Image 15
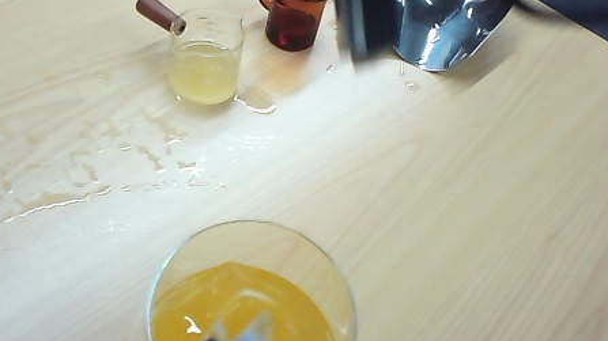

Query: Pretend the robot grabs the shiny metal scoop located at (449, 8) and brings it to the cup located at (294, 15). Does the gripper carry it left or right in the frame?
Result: left
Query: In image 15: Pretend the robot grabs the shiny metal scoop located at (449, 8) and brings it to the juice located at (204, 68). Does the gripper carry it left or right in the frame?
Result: left
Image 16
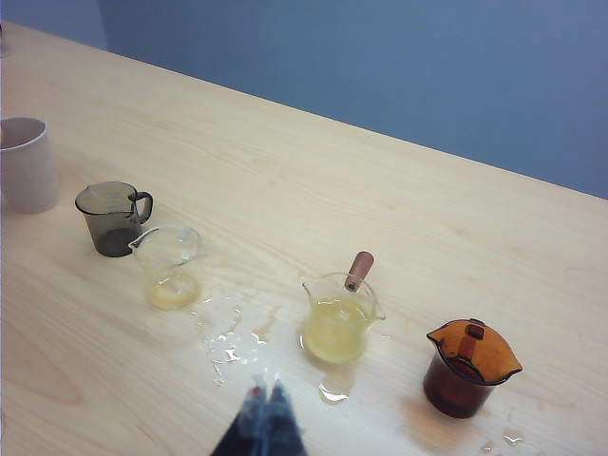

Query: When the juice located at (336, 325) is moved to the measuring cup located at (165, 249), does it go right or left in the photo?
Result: left
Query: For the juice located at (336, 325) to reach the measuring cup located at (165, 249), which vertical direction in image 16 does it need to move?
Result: up
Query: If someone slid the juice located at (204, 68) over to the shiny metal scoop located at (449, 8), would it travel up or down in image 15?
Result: up
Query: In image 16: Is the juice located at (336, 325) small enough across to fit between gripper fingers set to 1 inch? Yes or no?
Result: no
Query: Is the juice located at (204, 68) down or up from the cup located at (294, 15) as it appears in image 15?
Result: down
